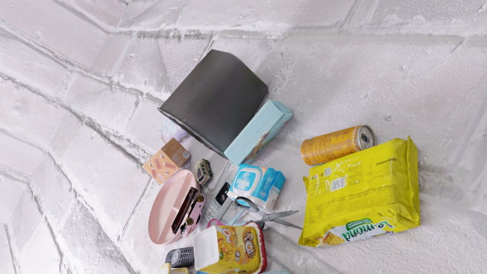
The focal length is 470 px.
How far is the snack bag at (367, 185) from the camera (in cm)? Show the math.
Edges: (305, 191), (419, 191)
Physical size ≈ 19.9 cm
Apparent size = 419 − 305 = 114 px
Distance = focal length × physical size ÷ apparent size = 470 × 19.9 ÷ 114 = 82.0 cm
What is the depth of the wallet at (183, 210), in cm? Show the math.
Edges: (195, 188), (172, 233)
Physical size ≈ 12.8 cm
Apparent size = √((195 − 172)² + (233 − 188)²) = 51 px
Distance = focal length × physical size ÷ apparent size = 470 × 12.8 ÷ 51 = 118.0 cm
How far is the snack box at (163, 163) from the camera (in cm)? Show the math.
Edges: (151, 176), (183, 146)
Physical size ≈ 12.9 cm
Apparent size = √((183 − 151)² + (176 − 146)²) = 44 px
Distance = focal length × physical size ÷ apparent size = 470 × 12.9 ÷ 44 = 137.8 cm
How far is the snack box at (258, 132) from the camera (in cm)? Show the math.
Edges: (283, 104), (232, 163)
Physical size ≈ 18.3 cm
Apparent size = √((283 − 232)² + (163 − 104)²) = 78 px
Distance = focal length × physical size ÷ apparent size = 470 × 18.3 ÷ 78 = 110.3 cm
